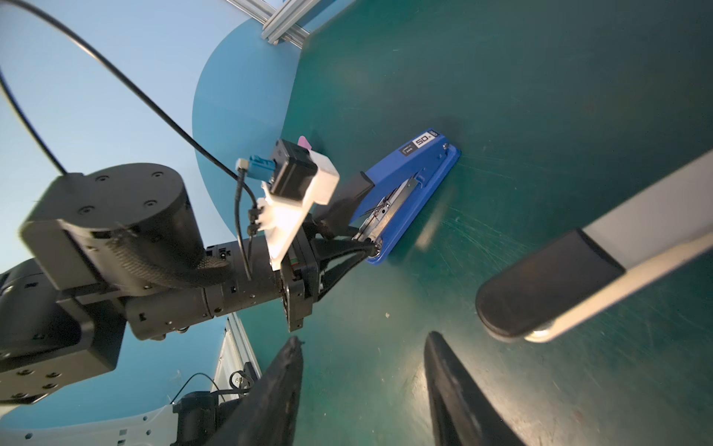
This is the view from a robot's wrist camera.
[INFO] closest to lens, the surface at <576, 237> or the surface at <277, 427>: the surface at <277, 427>
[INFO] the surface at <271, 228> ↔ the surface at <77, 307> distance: 117 mm
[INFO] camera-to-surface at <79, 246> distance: 143 mm
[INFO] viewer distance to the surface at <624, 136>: 164 mm
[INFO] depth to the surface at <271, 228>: 192 mm
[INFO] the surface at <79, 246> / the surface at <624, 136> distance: 341 mm
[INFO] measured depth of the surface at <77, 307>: 149 mm
